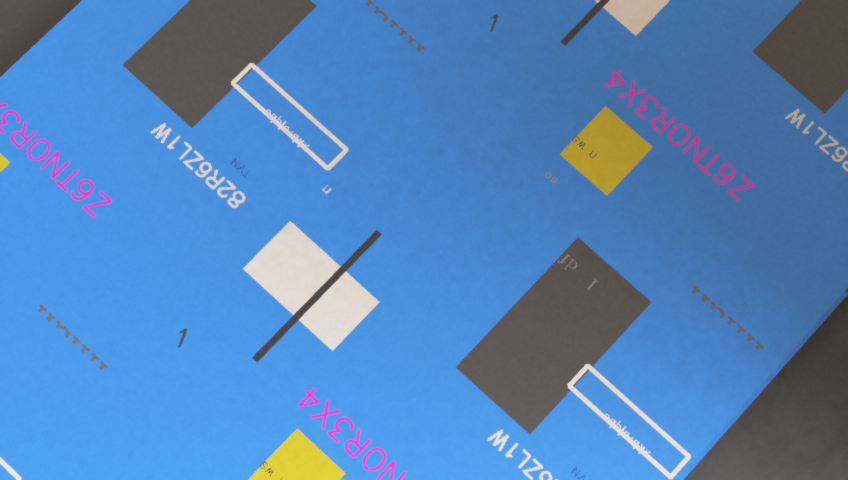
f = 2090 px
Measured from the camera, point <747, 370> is 41.5 centimetres away.
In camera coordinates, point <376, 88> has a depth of 42.7 centimetres.
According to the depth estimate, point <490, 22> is 43.2 centimetres from the camera.
